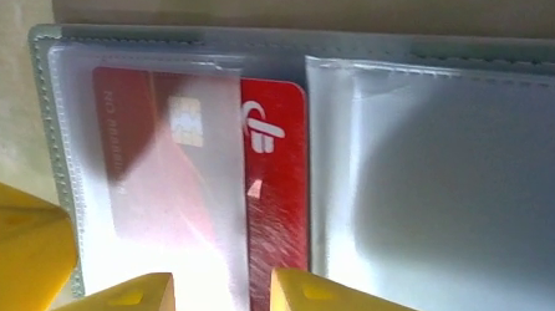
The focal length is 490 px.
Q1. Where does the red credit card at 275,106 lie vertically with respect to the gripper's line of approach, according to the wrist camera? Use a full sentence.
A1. The tool-frame vertical offset from the gripper line to the red credit card at 275,106 comes out to 0.034 metres up.

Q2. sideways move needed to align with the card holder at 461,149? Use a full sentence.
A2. Seen from the wrist camera, the card holder at 461,149 is offset from the fingertips by 0.038 metres right.

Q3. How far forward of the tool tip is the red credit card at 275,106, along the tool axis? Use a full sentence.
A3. Along the gripper's pointing direction, the red credit card at 275,106 lies ahead of the fingertips by 0.012 metres.

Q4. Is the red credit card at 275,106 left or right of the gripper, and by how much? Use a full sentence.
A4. The arm's lateral step to align the jaws with the red credit card at 275,106 is 0.010 metres right.

